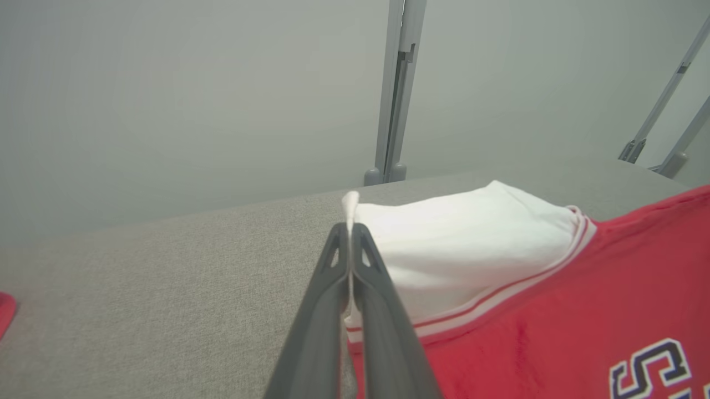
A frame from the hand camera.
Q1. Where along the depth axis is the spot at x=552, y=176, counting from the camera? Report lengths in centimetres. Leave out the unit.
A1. 39.1

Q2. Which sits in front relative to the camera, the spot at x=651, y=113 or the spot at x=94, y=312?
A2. spot at x=94, y=312

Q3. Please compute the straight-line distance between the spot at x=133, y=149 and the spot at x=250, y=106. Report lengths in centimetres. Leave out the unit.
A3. 21.4

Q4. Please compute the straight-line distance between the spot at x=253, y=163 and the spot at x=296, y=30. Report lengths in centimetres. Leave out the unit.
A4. 25.4

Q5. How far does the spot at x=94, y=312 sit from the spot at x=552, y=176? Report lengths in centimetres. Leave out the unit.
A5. 53.3

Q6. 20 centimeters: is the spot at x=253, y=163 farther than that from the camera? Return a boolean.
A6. True

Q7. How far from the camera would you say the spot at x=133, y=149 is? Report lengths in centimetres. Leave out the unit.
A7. 46.0

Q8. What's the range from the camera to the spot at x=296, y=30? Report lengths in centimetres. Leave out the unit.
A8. 44.7

